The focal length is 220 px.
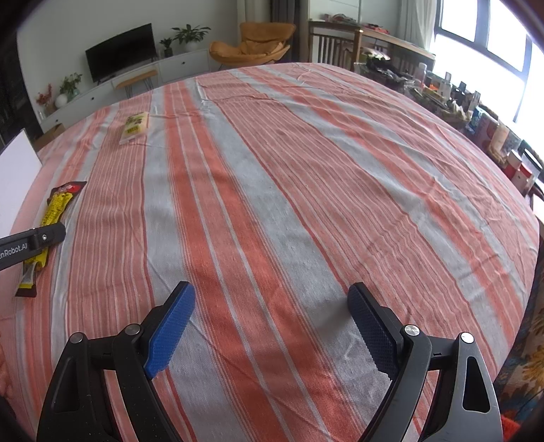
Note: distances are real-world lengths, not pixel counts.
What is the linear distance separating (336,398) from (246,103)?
33.8 centimetres

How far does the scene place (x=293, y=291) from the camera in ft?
0.383

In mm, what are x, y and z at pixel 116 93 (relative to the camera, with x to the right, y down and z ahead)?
(-1811, -1505, 1728)

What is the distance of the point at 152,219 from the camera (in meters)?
0.150

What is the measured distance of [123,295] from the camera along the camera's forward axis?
11.1 cm

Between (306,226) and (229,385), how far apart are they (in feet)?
0.356

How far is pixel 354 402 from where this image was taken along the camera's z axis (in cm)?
7.5

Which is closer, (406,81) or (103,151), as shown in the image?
(103,151)

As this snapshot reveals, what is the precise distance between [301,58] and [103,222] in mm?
2592

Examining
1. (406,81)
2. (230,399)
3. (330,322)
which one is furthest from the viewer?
(406,81)

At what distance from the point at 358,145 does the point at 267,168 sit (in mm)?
106

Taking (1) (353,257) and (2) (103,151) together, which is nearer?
(1) (353,257)

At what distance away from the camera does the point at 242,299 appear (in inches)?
4.47

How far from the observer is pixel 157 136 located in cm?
23.4

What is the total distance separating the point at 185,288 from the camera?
10.1 centimetres

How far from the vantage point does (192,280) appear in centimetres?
12.0

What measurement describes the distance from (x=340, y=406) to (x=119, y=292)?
0.147 metres

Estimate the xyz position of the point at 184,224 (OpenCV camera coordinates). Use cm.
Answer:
(-6.2, 0.2, 14.7)

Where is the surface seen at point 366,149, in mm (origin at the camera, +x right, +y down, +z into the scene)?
(100, -76, 206)

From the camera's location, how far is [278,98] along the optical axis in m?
0.293

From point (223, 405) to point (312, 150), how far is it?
0.211 m

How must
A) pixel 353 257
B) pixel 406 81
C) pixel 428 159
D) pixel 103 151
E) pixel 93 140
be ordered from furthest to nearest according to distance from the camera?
1. pixel 406 81
2. pixel 93 140
3. pixel 103 151
4. pixel 428 159
5. pixel 353 257

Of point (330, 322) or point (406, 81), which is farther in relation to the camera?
point (406, 81)
